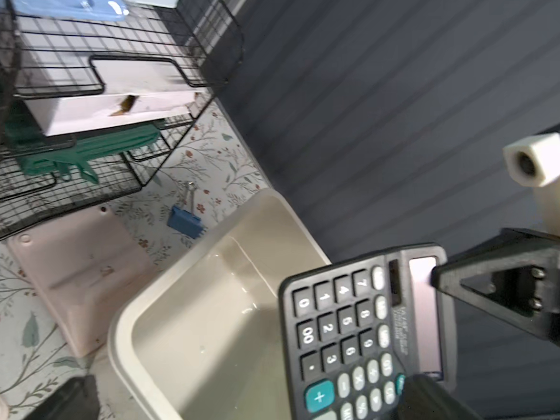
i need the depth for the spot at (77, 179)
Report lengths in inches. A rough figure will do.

about 15 inches

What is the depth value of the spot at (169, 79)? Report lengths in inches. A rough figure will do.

about 12 inches

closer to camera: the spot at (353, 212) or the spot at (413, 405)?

the spot at (413, 405)

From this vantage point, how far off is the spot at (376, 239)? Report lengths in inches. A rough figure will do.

about 28 inches

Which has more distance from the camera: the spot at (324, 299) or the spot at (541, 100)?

the spot at (541, 100)

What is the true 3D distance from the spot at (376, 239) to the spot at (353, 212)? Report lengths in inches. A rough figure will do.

about 3 inches

